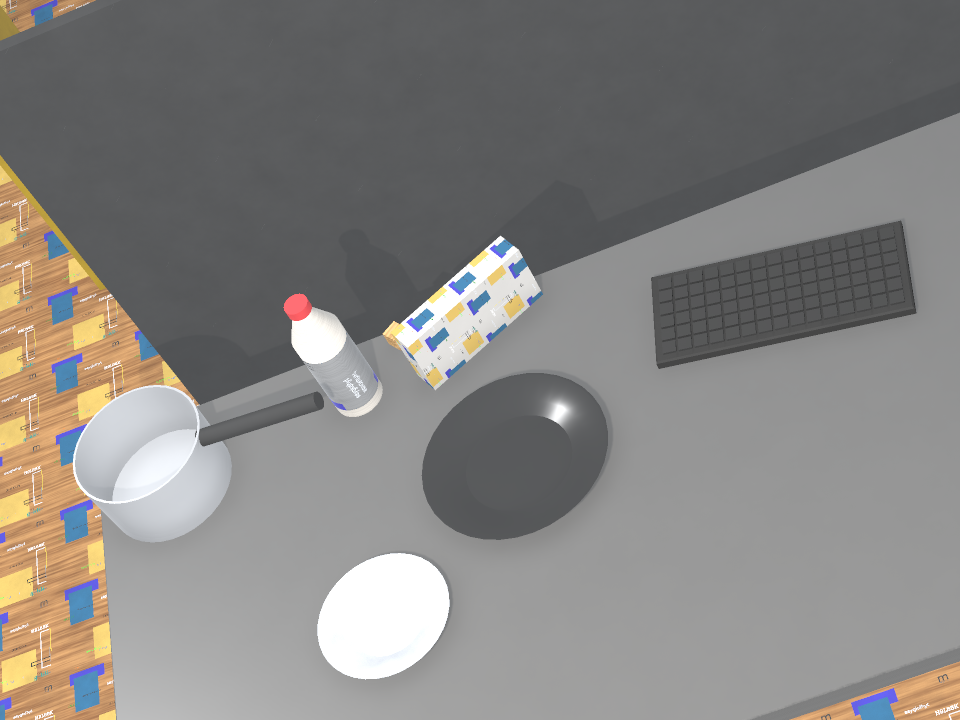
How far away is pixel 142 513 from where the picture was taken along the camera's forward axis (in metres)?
2.56

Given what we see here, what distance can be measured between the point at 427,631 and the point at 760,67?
1004 mm

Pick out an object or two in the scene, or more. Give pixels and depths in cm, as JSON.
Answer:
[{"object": "bottle", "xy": [332, 358], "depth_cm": 253.5}, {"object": "plate", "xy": [383, 616], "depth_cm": 243.0}]

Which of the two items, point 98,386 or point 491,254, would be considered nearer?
point 491,254

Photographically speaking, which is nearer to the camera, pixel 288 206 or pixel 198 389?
pixel 288 206

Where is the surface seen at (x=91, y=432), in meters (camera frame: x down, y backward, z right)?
(0.089, -2.645, -0.478)

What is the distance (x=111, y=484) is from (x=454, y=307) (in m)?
0.50

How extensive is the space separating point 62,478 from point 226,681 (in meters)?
1.43

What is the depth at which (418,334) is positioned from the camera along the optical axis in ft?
8.33

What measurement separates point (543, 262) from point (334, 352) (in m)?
0.71

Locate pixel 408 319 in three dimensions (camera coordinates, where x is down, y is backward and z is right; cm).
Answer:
(-4.8, -255.9, -8.5)

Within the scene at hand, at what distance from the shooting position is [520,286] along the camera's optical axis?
8.524ft

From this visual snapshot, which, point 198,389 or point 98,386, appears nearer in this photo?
point 198,389

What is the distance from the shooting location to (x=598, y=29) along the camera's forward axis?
2849 mm

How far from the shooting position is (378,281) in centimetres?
314.1

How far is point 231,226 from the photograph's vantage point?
3005mm

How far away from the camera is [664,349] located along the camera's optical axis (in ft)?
8.18

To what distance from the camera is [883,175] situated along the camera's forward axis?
2552 mm
